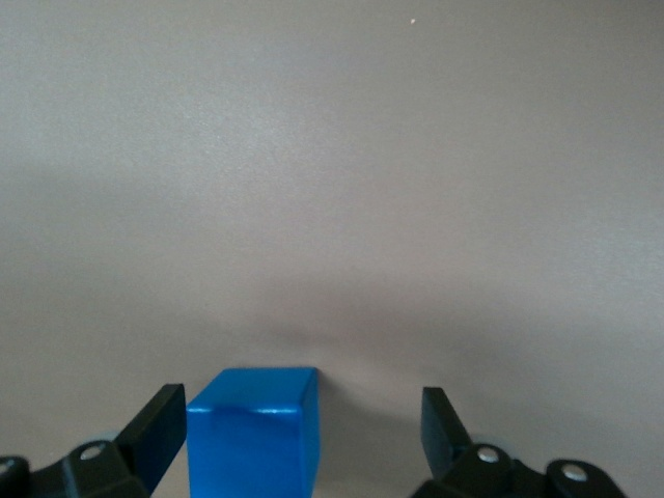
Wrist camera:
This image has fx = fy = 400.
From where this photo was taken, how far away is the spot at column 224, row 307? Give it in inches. 8
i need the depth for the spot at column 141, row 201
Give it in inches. 8
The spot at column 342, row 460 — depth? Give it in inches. 8
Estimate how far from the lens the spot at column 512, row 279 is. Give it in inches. 8
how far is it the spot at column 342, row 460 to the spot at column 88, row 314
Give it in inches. 6
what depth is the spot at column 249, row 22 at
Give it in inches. 8
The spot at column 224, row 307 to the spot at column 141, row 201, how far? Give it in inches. 3
